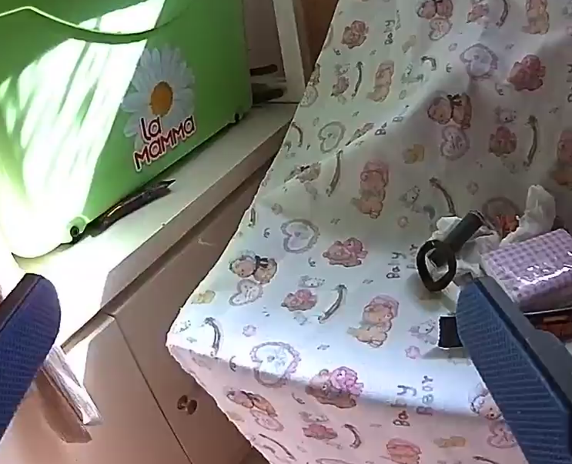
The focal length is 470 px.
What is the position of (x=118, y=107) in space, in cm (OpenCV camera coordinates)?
(-15.5, -11.2, 40.7)

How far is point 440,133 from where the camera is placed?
36.6cm

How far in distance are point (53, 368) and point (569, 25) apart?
0.476 metres

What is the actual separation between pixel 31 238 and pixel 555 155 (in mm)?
443

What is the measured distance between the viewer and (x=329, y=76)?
48.8 cm

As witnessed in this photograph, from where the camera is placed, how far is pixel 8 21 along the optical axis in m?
0.277

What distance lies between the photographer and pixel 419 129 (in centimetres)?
36.8

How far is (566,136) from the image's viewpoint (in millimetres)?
327

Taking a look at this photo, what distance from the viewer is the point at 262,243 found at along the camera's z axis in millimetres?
393

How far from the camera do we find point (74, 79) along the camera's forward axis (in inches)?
13.77

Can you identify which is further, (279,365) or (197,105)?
(197,105)

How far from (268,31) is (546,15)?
399 millimetres

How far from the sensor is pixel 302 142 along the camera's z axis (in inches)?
19.14

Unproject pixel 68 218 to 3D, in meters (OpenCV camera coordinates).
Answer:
(-0.193, -0.007, 0.392)

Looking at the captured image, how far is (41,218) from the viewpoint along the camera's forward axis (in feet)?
1.202

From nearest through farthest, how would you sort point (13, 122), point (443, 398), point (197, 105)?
point (443, 398)
point (13, 122)
point (197, 105)

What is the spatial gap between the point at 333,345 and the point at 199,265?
0.218 metres

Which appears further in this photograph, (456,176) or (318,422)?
(456,176)

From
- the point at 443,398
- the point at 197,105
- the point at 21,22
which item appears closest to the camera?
the point at 443,398

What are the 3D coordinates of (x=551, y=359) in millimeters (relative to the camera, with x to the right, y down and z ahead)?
(48, 25, 74)

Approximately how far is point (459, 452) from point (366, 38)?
0.397 meters

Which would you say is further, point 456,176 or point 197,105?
point 197,105

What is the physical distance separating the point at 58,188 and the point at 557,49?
1.418ft
